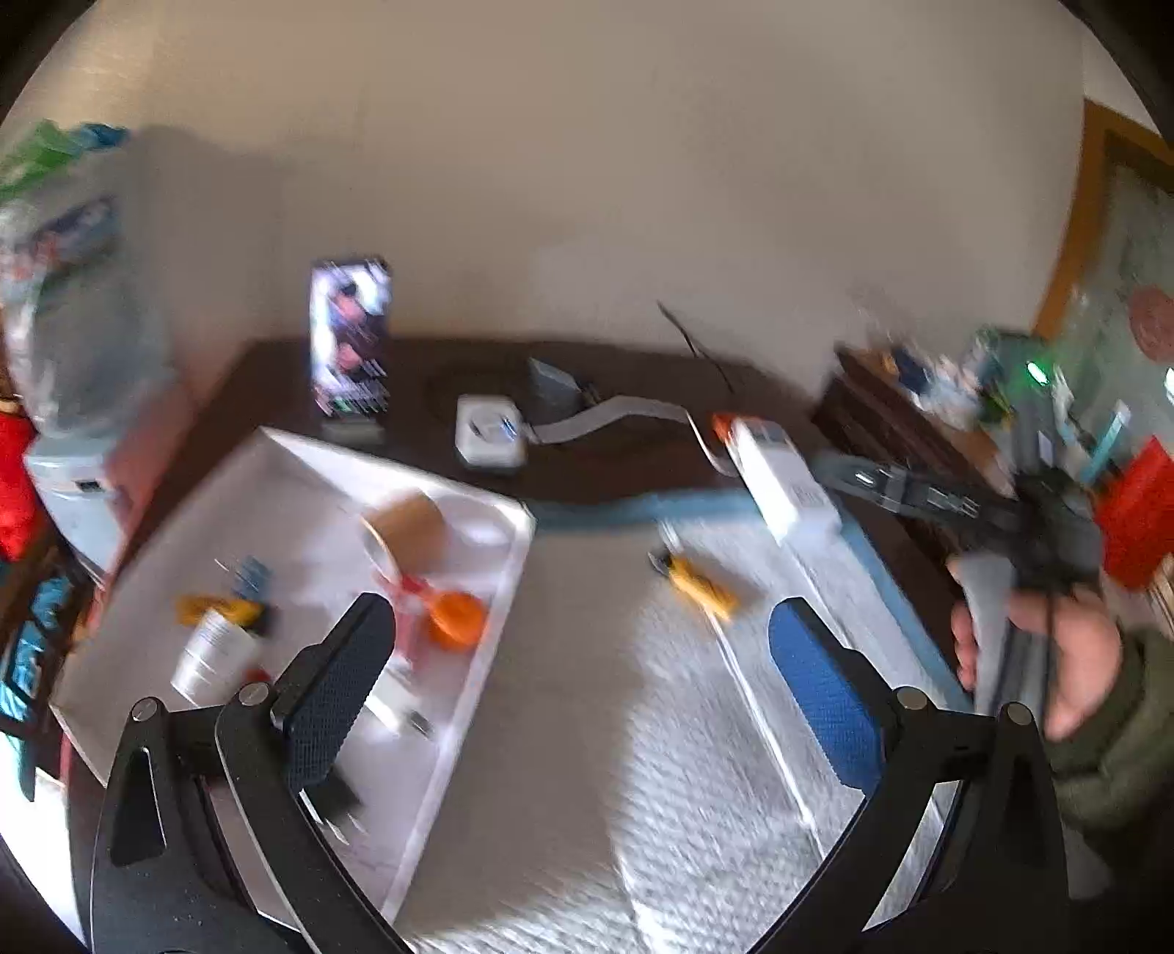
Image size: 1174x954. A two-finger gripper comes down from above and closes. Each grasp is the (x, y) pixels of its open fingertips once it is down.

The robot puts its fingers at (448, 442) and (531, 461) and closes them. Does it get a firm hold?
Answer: Yes

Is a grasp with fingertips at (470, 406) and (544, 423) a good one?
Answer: No

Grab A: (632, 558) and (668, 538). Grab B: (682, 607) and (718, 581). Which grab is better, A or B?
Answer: B

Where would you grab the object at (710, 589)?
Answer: [[651, 550], [734, 621]]

